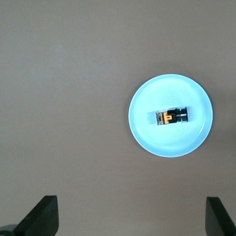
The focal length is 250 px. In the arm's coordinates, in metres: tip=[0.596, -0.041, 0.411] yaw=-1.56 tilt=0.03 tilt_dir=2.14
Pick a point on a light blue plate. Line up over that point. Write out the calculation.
Light blue plate: at (152, 135)
Where the gripper would land: (148, 123)
Gap right in the picture ≈ 0.009 m
Gap up in the picture ≈ -0.028 m
Picture right, in the arm's axes = (cos(yaw), sin(yaw)) = (cos(-1.56), sin(-1.56)) = (0.011, -1.000)
Picture up, in the arm's axes = (-sin(yaw), cos(yaw)) = (1.000, 0.011)
Move = gap right × picture right + gap up × picture up = 0.009 × (0.011, -1.000) + (-0.028) × (1.000, 0.011) = (-0.028, -0.009) m
New position = tip + move = (0.596, -0.041) + (-0.028, -0.009) = (0.568, -0.050) m
Distance to move = √((-0.028)² + (-0.009)²) = 0.029 m
Already lined up (within 0.02 m)? 0.029 ≥ 0.02, so no
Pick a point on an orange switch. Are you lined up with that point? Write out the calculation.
Orange switch: at (172, 115)
Where the gripper would land: (148, 123)
Gap right in the picture ≈ 0.051 m
Gap up in the picture ≈ 0.022 m
Picture right, in the arm's axes = (cos(yaw), sin(yaw)) = (cos(-1.56), sin(-1.56)) = (0.011, -1.000)
Picture up, in the arm's axes = (-sin(yaw), cos(yaw)) = (1.000, 0.011)
Move = gap right × picture right + gap up × picture up = 0.051 × (0.011, -1.000) + 0.022 × (1.000, 0.011) = (0.023, -0.051) m
New position = tip + move = (0.596, -0.041) + (0.023, -0.051) = (0.619, -0.092) m
Distance to move = √(0.023² + (-0.051)²) = 0.056 m
Lined up (within 0.02 m)? 0.056 ≥ 0.02, so no
